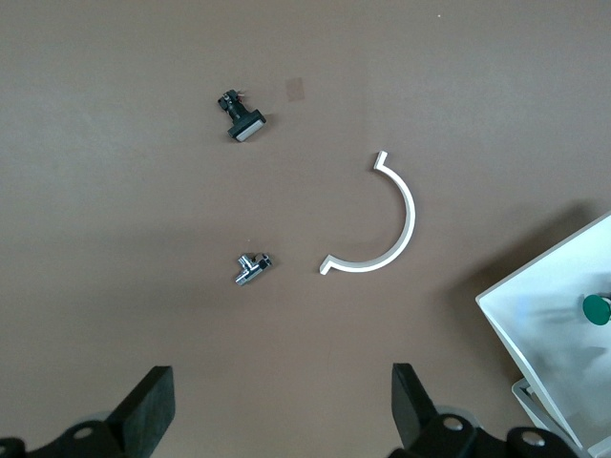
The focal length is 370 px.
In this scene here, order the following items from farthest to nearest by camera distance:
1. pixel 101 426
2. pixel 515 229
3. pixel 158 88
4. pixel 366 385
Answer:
pixel 366 385
pixel 515 229
pixel 158 88
pixel 101 426

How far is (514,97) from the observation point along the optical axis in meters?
0.506

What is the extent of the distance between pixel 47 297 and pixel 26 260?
0.208ft

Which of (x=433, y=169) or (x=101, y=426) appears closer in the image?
(x=101, y=426)

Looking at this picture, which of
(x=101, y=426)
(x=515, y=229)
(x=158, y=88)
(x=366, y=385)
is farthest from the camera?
(x=366, y=385)

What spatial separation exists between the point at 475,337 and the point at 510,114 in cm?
33.3

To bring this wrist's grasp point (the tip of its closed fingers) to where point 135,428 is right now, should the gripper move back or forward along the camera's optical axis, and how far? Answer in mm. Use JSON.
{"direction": "back", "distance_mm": 47}

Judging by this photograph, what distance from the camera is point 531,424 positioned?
60.3 cm

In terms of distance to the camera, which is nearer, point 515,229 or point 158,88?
point 158,88

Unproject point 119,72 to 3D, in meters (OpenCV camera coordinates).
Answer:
(-0.258, -0.221, 0.502)

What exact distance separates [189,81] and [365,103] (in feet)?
0.796

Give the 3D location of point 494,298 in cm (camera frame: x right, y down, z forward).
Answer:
(24.6, 8.6, 48.9)

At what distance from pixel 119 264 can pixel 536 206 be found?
0.621 meters

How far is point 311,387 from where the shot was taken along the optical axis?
589mm

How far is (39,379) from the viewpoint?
0.585 m

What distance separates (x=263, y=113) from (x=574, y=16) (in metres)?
0.431

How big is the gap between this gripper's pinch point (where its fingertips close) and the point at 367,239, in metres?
0.395

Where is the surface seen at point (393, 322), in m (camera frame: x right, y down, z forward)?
(0.131, 0.137, 0.568)

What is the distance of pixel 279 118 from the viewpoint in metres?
0.512

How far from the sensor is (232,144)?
0.519m

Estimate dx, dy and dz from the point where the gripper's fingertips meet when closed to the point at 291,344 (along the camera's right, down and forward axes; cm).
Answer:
(-1.6, 11.2, 41.1)

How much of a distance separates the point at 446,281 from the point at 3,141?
2.201 feet

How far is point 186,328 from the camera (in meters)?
0.571

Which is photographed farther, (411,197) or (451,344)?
(451,344)

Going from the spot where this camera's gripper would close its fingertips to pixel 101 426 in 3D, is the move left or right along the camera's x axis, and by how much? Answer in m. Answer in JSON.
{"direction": "left", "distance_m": 0.050}

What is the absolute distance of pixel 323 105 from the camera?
50.9cm

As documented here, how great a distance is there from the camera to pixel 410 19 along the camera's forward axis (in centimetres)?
48.8
